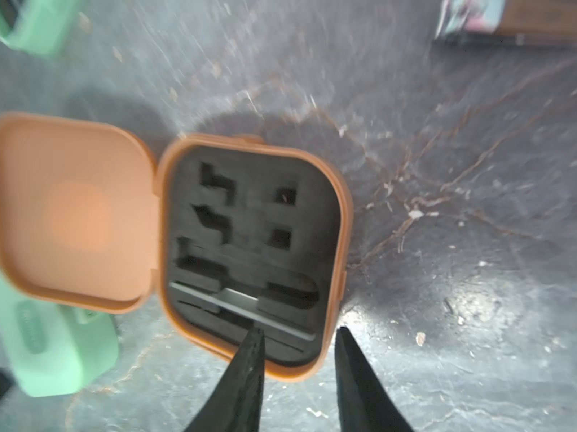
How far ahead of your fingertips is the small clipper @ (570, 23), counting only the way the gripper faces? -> About 3.7cm, forward only.
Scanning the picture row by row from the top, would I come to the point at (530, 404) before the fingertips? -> No.
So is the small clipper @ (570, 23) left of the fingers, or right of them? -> Pretty sure it's right.
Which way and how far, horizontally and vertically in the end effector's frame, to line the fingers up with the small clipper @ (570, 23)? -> Move 8.9cm right and 10.4cm up.
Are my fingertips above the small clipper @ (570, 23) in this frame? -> No.
